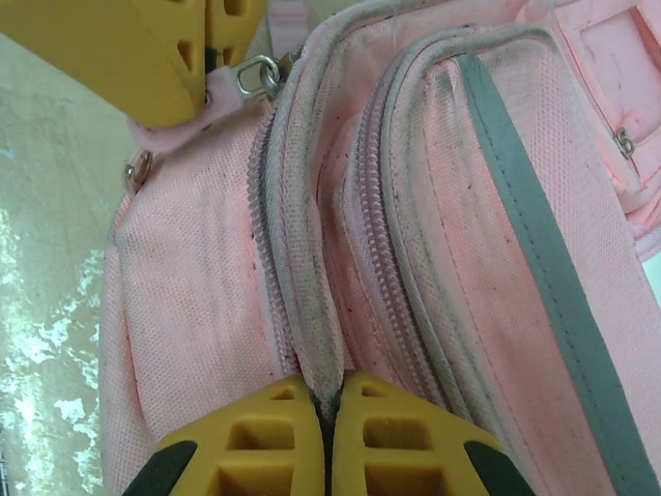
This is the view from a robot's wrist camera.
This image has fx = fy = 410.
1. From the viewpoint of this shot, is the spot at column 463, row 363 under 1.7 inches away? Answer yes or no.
No
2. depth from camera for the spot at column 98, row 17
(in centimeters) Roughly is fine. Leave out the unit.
6
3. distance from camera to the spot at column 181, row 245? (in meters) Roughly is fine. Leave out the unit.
0.10
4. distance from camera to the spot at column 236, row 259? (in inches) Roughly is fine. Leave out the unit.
4
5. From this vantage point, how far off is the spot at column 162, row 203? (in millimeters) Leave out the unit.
106
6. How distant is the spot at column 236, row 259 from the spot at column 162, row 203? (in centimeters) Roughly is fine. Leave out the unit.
3
